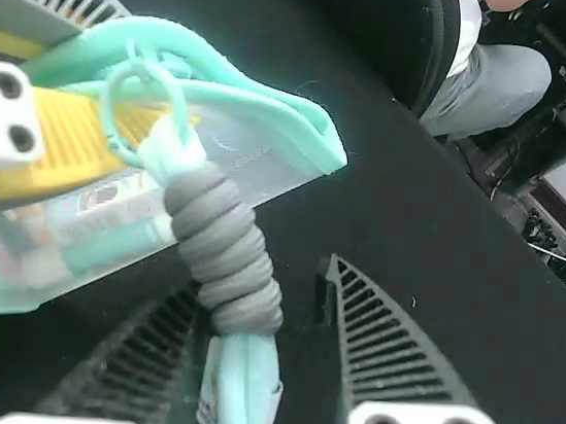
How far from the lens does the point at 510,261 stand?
467mm

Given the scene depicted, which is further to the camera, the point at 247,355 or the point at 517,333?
the point at 517,333

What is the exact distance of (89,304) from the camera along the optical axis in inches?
11.49

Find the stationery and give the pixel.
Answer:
(56, 235)

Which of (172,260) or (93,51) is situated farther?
(172,260)

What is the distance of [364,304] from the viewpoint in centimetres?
11.6

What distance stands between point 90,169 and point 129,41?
3.5cm

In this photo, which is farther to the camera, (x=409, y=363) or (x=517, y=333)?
(x=517, y=333)

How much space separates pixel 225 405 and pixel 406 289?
321mm

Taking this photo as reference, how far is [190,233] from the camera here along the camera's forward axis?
0.337ft

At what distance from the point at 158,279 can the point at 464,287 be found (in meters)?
0.27

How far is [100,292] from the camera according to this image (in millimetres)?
298

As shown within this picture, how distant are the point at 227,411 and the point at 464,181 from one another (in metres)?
0.45

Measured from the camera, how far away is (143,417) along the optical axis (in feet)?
0.26

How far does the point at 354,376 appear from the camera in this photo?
95 mm

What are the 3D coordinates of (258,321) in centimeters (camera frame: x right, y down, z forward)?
(-0.6, 2.5, 10.7)

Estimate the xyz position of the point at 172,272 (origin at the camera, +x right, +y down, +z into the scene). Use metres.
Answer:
(-0.077, 0.042, 0.323)

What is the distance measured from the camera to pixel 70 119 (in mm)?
107
